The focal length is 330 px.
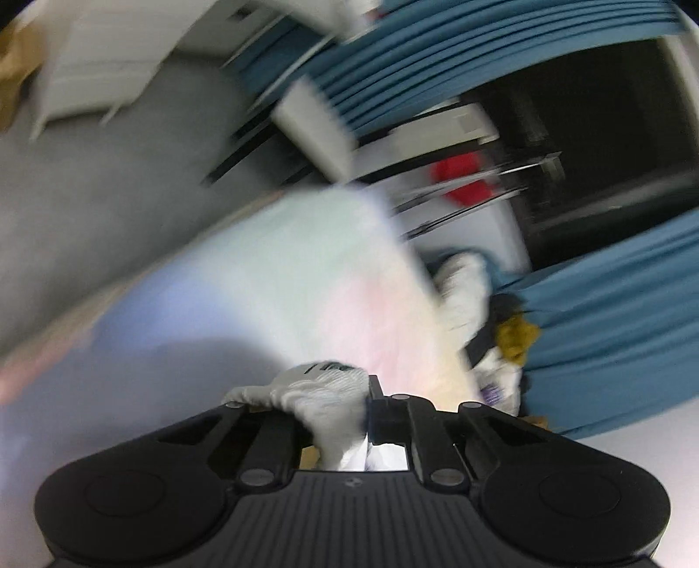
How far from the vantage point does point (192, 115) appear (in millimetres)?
1166

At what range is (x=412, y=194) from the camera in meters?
1.547

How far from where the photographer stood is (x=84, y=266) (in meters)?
0.698

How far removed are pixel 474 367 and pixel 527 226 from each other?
35.64 inches

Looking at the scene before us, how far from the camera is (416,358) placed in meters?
0.578

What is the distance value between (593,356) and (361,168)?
174.0 cm

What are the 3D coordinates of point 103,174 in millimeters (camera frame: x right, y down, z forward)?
(-783, -411, 785)

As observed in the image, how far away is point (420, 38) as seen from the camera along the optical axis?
121.5 cm

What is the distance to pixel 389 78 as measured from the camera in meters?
1.352

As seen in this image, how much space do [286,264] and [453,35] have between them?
5.269 feet

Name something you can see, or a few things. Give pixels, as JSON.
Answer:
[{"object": "pastel duvet", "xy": [280, 289]}, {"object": "white garment", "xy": [326, 402]}]

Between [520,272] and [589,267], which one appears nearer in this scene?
[589,267]

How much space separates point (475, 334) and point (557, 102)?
1324 millimetres

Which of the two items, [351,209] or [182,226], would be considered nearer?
[351,209]

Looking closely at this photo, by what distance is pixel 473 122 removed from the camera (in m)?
1.120

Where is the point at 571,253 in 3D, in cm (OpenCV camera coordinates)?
(130.0, -29.9, 162.5)

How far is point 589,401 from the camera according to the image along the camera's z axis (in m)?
1.749
